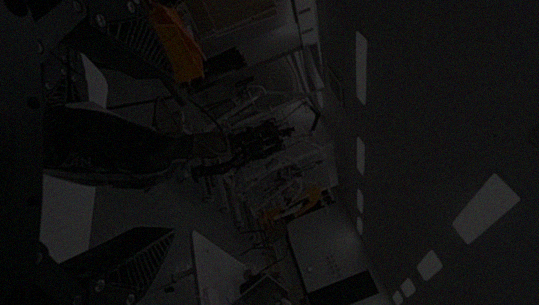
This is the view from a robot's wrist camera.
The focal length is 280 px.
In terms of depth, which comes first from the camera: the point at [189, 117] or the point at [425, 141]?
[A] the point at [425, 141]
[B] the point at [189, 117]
A
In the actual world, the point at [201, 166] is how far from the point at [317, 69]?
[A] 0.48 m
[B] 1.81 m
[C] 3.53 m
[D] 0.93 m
C
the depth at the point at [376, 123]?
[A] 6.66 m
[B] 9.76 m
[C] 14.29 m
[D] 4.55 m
D
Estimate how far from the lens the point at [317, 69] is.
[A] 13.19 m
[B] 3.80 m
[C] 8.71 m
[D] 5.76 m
D
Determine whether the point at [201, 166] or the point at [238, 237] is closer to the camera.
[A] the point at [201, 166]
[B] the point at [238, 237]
A
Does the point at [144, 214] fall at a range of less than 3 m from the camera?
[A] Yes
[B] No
A
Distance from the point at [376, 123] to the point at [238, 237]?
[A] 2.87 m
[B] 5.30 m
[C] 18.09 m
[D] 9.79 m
A
